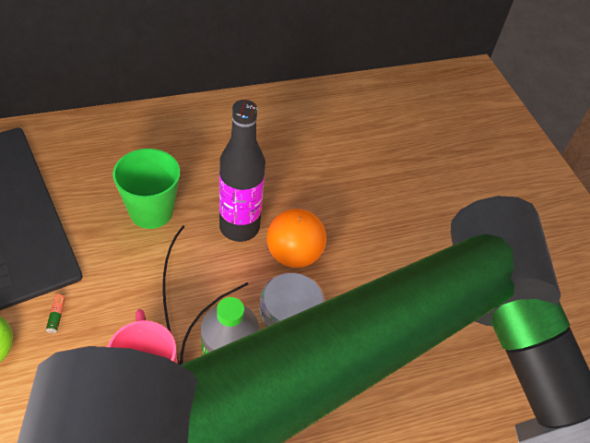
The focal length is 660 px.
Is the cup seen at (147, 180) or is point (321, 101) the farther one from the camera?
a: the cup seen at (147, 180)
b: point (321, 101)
b
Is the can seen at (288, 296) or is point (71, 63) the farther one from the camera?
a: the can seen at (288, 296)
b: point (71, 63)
b
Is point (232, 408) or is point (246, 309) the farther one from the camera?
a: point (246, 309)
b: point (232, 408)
a
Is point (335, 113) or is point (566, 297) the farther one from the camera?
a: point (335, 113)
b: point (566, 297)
a
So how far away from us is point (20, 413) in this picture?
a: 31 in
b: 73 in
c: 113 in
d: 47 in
a
